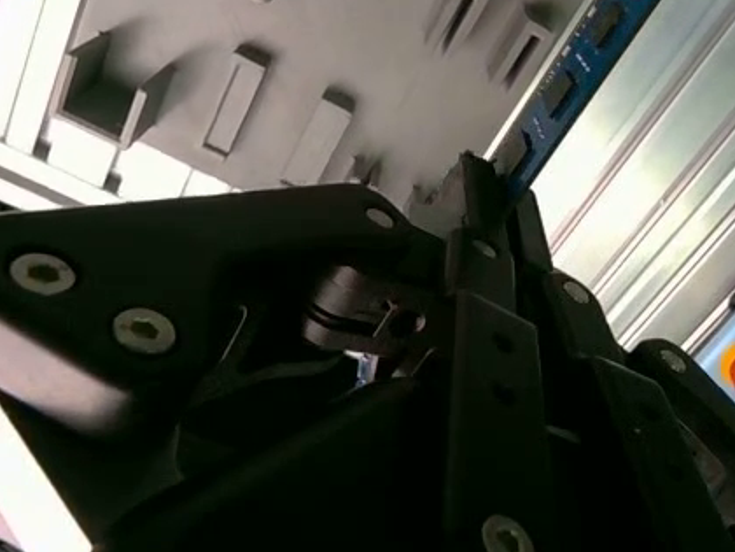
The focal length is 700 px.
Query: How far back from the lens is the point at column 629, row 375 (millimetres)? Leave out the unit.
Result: 102
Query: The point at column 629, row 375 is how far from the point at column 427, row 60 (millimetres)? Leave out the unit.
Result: 270
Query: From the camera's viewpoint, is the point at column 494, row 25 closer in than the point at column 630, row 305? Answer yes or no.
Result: Yes.
